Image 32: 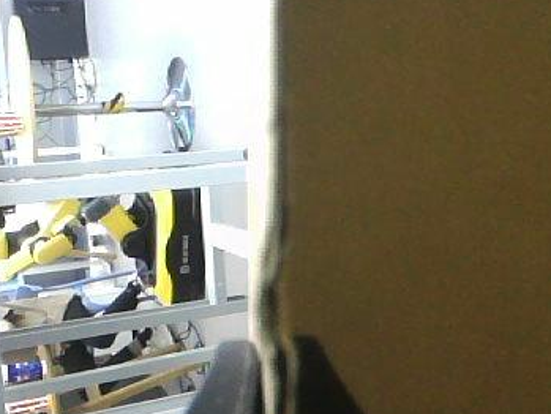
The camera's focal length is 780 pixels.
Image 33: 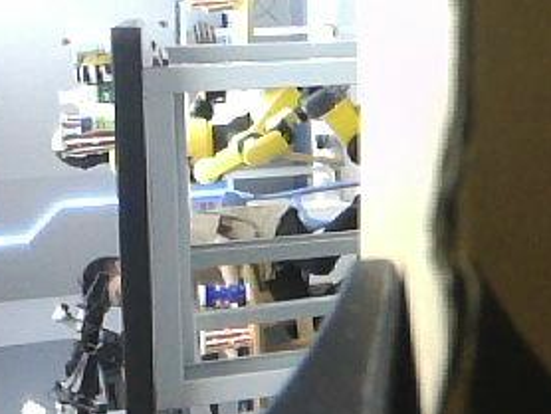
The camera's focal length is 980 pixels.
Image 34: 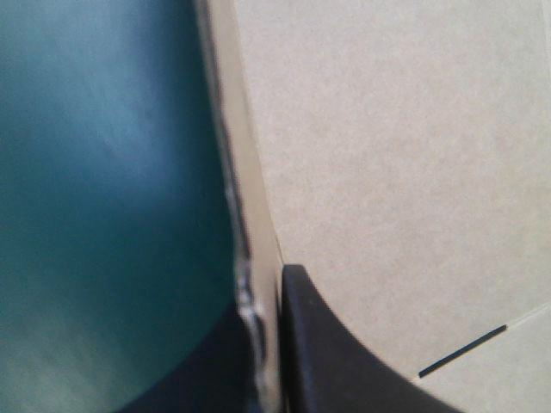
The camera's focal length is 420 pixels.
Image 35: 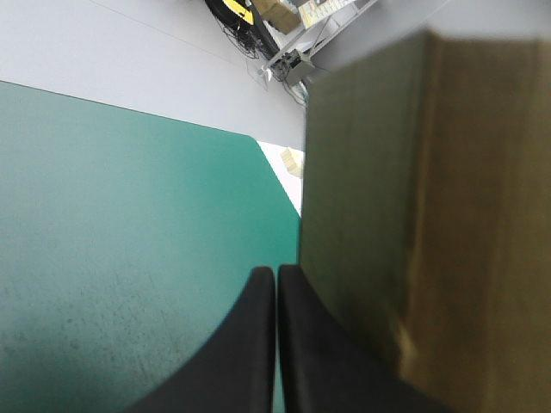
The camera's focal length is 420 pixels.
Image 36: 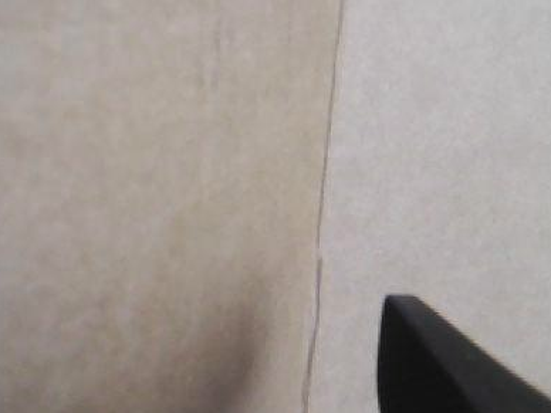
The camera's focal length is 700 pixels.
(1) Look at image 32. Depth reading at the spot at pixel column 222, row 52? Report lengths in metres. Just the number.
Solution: 3.07
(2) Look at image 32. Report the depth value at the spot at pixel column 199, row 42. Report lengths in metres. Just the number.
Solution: 3.30
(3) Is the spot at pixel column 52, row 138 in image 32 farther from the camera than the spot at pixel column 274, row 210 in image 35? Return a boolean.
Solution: True
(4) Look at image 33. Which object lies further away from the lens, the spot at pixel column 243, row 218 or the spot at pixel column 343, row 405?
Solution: spot at pixel column 243, row 218
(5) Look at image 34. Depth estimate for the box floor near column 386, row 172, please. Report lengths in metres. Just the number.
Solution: 0.22
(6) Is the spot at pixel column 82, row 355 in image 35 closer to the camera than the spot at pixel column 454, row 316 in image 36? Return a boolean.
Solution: False
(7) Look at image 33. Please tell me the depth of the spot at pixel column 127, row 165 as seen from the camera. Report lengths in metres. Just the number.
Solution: 1.86
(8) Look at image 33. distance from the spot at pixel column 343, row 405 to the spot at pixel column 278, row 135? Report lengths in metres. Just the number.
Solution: 3.57
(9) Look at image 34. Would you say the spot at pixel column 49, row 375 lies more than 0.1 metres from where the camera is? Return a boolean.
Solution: True
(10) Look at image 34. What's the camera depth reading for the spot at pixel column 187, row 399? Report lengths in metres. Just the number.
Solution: 0.06
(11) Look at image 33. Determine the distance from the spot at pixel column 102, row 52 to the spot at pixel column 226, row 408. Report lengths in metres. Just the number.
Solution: 1.06
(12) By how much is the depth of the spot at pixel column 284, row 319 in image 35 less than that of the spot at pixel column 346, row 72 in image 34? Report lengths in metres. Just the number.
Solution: 0.12
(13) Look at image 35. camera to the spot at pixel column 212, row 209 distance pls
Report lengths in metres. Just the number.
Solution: 0.71
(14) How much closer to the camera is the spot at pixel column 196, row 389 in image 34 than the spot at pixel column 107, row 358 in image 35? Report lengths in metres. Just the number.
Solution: 0.37
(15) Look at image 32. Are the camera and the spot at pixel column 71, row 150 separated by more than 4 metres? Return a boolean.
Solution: True
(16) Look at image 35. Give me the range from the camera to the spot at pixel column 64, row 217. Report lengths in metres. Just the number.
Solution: 0.49
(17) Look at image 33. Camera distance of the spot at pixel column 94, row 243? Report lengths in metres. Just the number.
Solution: 6.02
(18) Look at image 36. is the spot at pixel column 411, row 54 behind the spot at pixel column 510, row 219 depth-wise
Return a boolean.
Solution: False
